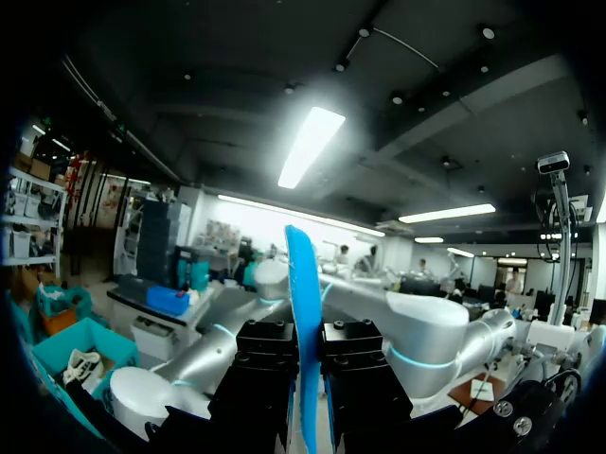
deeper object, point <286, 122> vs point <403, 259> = point <403, 259>
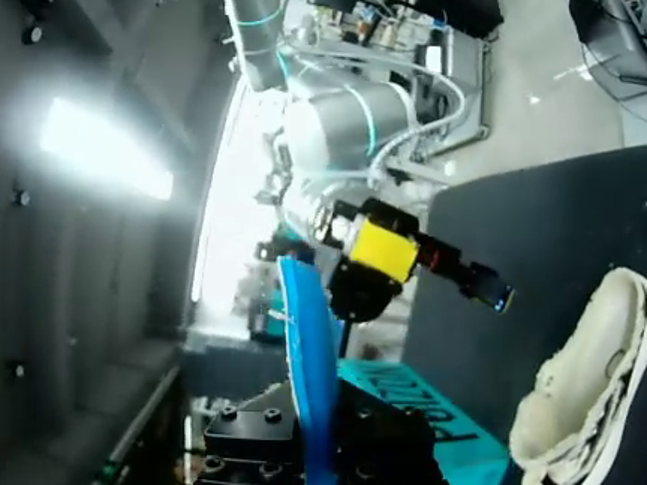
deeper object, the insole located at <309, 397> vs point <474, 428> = point <474, 428>
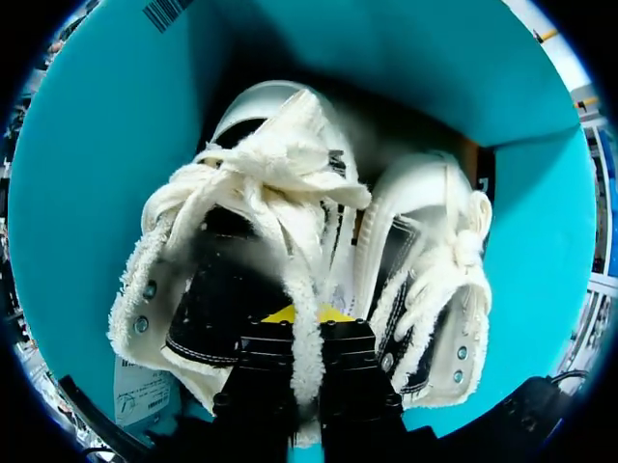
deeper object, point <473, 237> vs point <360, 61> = point <360, 61>
